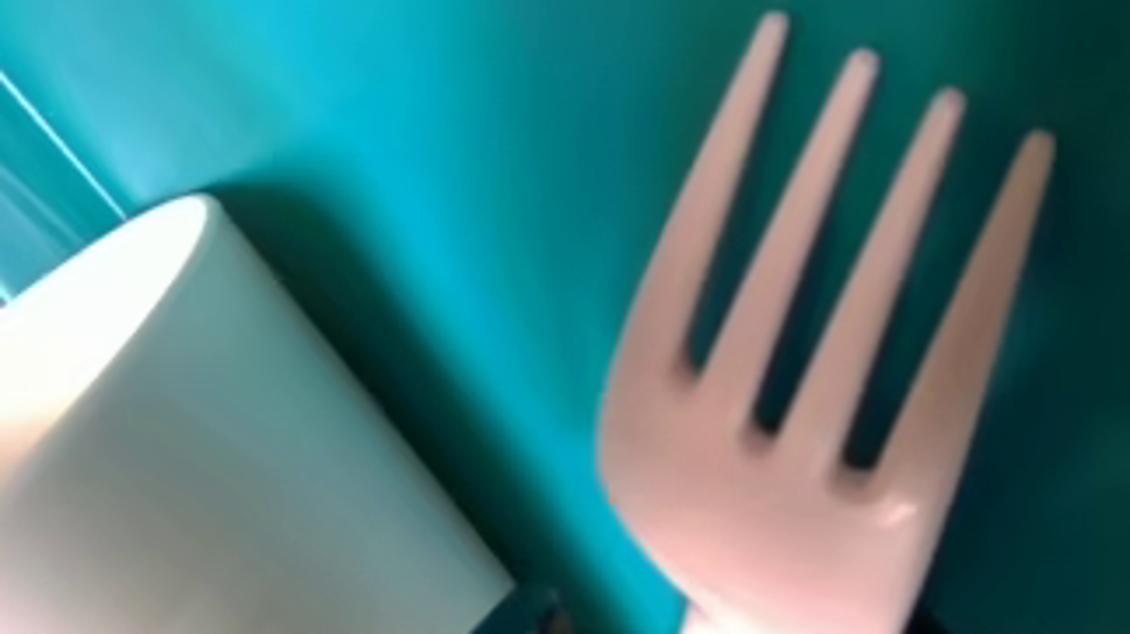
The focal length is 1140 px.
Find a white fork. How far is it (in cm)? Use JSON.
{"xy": [795, 537], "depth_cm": 8.1}
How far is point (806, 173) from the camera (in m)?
0.073
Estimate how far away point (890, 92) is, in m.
0.068
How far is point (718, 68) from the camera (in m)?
0.074
